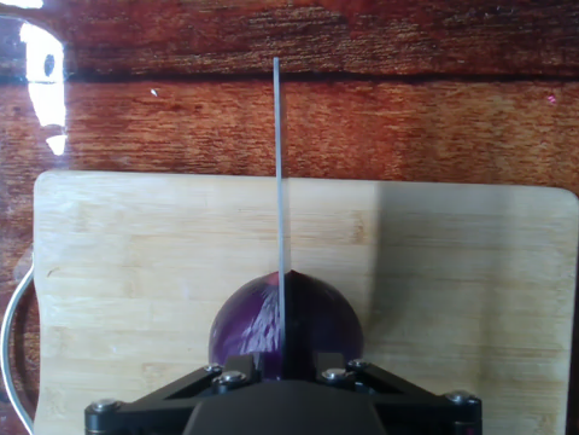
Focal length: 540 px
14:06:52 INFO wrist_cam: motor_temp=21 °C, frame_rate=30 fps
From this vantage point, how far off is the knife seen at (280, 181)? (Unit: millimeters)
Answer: 333
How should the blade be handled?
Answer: Carefully, keeping clear of its edge.
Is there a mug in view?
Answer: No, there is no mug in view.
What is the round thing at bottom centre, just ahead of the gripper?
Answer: It looks like a purple onion.
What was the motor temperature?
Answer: 21 °C
